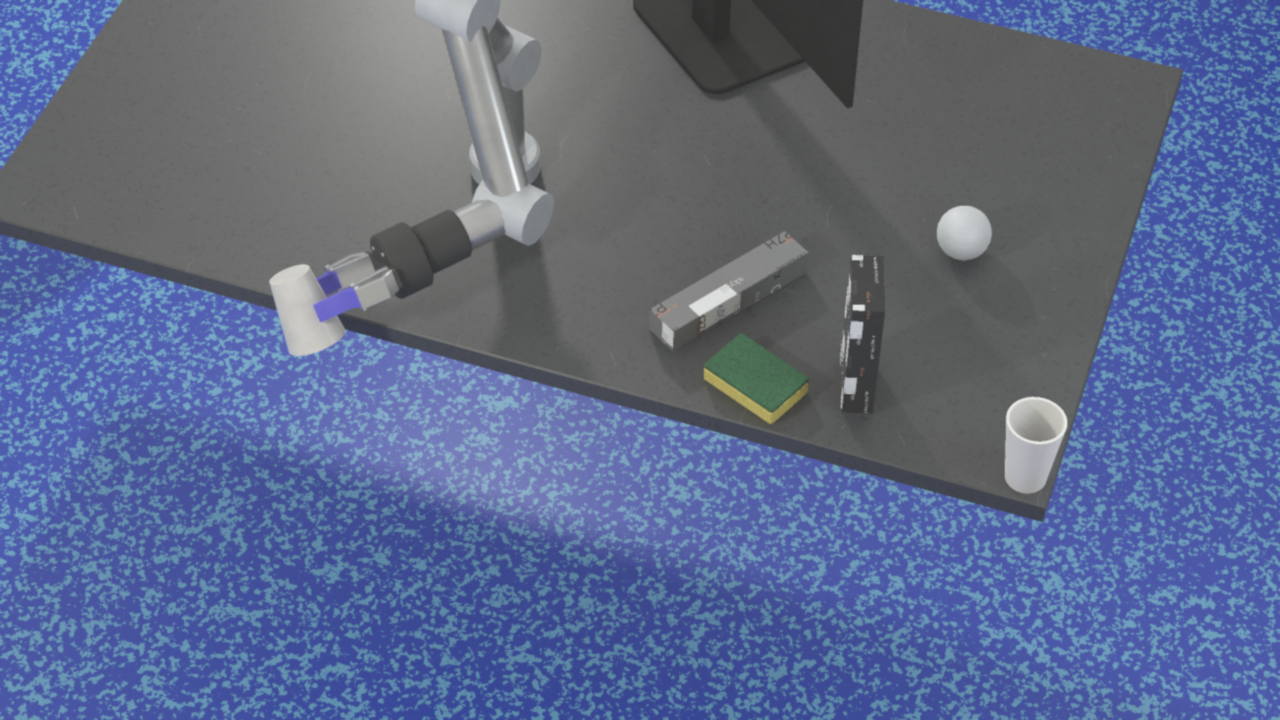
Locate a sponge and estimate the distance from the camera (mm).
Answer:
(756, 378), 3090 mm

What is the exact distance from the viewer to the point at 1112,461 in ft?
13.171

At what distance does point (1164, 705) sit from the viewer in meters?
3.728

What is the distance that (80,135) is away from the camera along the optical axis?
3379 mm

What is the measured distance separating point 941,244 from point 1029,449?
378mm

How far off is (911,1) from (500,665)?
1575 mm

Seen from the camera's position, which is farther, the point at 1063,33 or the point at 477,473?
the point at 1063,33

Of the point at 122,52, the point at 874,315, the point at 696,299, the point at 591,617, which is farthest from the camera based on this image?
the point at 591,617

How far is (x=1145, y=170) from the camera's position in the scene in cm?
335.9

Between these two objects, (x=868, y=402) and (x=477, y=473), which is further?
(x=477, y=473)

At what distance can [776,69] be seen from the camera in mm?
3462

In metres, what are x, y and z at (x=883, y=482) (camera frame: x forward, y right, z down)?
(3.983, 0.367, 0.185)

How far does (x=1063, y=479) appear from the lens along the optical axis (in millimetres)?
3991

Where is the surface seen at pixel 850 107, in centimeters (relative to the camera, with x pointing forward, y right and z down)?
(327.3, 26.1, -31.3)

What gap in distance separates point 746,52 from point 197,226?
0.757m

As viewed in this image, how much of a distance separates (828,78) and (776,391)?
17.55 inches

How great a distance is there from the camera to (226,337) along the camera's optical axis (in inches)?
163.67

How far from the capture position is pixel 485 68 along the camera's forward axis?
120.18 inches
